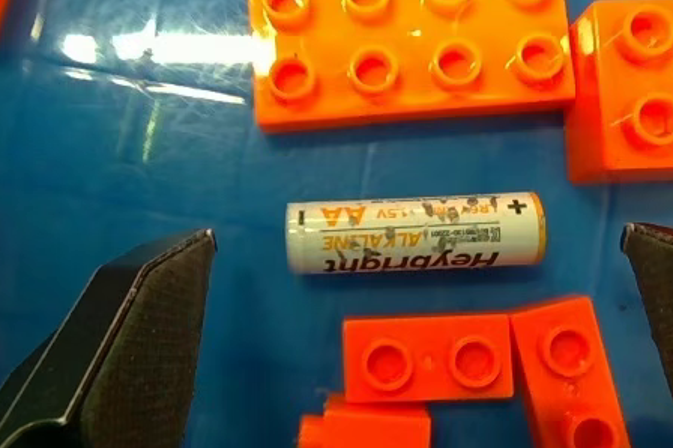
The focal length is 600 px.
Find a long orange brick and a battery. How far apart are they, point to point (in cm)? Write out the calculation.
Long orange brick: at (409, 38), depth ≈ 11.4 cm
Battery: at (415, 235), depth ≈ 10.5 cm
Gap across the image ≈ 3.7 cm
Depth gap = 11.4 - 10.5 = 0.9 cm
Straight-line distance = √(gap across the image² + depth gap²) = √(3.7² + 0.9²) = 3.8 cm
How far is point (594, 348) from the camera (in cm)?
10.3
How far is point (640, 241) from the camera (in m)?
0.094
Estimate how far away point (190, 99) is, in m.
0.125
